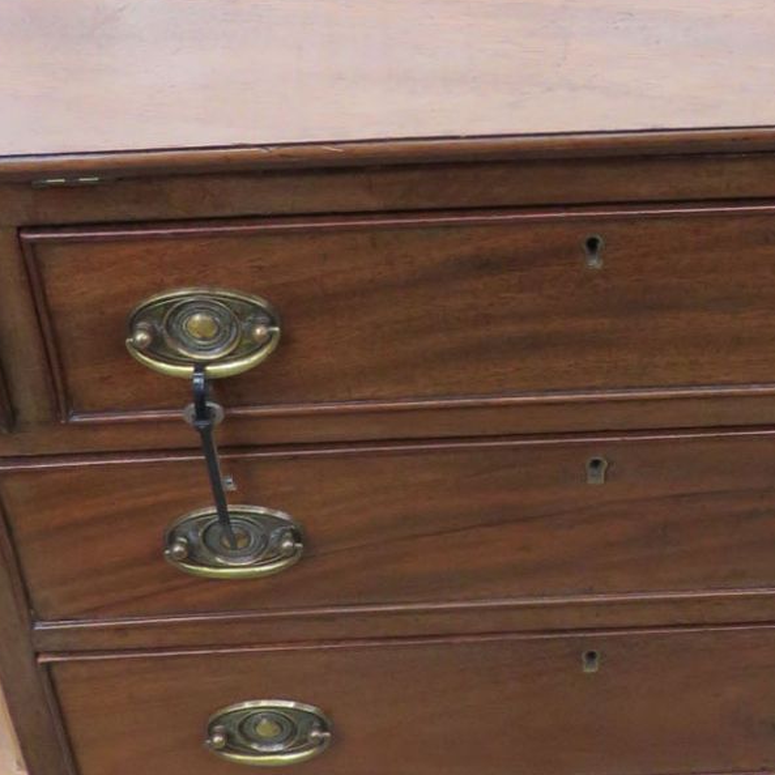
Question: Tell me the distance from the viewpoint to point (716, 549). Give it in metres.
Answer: 1.129 metres

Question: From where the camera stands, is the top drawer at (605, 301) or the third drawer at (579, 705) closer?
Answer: The top drawer

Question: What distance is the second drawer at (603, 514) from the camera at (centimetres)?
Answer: 110.8 centimetres

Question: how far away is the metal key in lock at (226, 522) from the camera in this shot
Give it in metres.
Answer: 1.077 metres

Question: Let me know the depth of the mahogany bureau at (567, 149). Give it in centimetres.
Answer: 94.9 centimetres

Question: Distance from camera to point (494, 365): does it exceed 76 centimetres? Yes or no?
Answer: Yes

